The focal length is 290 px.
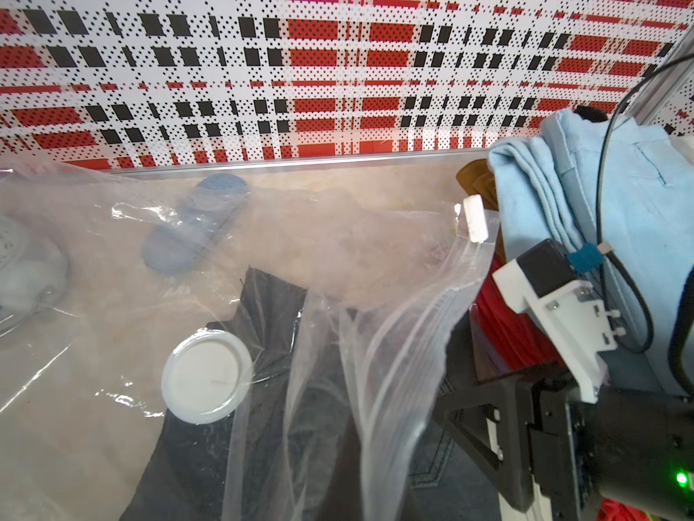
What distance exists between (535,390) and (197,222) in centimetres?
38.7

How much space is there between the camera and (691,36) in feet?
1.54

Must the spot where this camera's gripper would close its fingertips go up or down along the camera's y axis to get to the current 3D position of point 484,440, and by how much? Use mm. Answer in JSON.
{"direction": "down", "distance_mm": 58}

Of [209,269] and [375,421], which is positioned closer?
[375,421]

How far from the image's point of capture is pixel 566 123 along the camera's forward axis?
0.23 meters

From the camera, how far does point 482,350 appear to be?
1.049ft

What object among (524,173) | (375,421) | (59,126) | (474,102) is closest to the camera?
(375,421)

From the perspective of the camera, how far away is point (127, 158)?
49.4cm

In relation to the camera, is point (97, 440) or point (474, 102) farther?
point (474, 102)

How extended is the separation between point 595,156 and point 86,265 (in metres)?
0.53

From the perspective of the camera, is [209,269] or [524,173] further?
[209,269]

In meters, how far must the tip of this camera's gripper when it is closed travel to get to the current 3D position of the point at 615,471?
0.14

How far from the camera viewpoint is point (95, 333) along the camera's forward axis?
31.8cm

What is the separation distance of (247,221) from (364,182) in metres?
0.20

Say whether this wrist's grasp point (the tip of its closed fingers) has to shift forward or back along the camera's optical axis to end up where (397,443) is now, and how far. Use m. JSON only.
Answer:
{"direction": "back", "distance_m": 0.018}

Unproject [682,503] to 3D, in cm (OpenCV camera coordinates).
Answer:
(14.5, 9.8, 11.7)

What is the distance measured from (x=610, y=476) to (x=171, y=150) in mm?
619

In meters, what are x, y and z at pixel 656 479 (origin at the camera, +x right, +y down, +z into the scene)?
(0.141, 0.093, 0.124)

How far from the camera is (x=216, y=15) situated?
14.82 inches

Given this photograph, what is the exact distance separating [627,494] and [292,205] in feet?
1.39

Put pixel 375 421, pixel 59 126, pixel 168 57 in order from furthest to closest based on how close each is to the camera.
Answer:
1. pixel 59 126
2. pixel 168 57
3. pixel 375 421

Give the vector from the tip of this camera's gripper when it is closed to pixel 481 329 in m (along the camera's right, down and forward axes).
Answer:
(0.146, 0.023, 0.224)

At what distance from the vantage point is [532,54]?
1.581 feet

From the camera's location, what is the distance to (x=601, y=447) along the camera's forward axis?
0.14 metres

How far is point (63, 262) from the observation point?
1.171ft

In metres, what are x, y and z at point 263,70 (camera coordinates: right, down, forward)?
(-0.120, -0.262, 0.435)

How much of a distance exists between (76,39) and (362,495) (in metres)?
0.54
